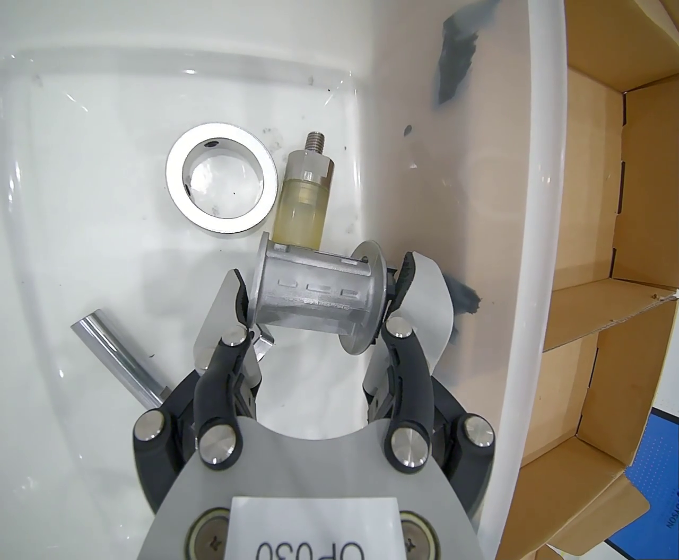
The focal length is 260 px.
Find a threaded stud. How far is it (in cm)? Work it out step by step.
Pixel: (301, 206)
Edges: (282, 184), (329, 193)
Span in the image = sqrt((329 - 282)^2 + (193 - 184)^2) = 48 px
Physical span ≈ 2.3 cm
Depth = focal length * physical span / span in the image = 260 * 2.3 / 48 = 12.5 cm
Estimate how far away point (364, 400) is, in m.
0.178
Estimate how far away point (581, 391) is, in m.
0.294
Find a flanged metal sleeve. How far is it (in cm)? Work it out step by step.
Pixel: (318, 312)
Edges: (253, 277), (385, 302)
Span in the image = sqrt((385 - 253)^2 + (302 - 277)^2) = 134 px
Physical span ≈ 5.2 cm
Depth = focal length * physical span / span in the image = 260 * 5.2 / 134 = 10.1 cm
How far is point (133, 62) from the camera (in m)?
0.109
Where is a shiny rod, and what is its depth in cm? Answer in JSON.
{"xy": [113, 351], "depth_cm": 11.9}
